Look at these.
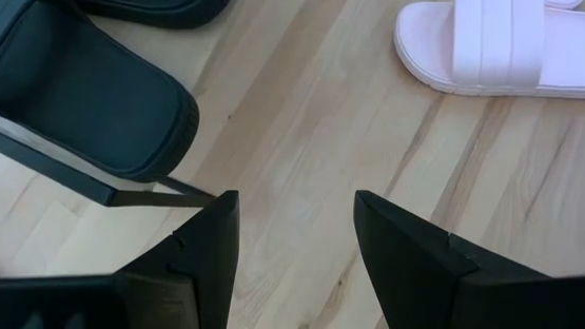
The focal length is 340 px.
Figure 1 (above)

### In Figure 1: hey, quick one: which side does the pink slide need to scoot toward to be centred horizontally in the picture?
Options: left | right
left

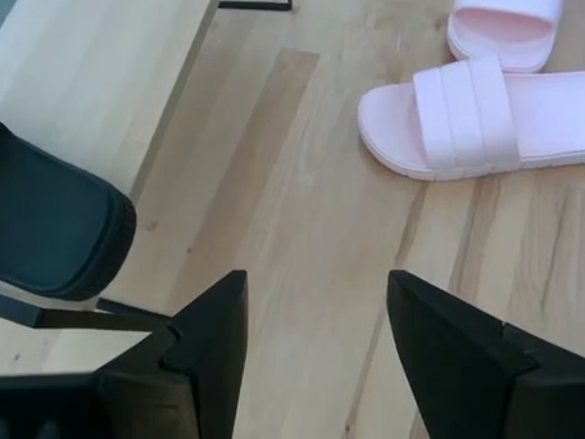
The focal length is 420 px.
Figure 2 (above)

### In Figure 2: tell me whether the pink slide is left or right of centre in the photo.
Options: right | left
right

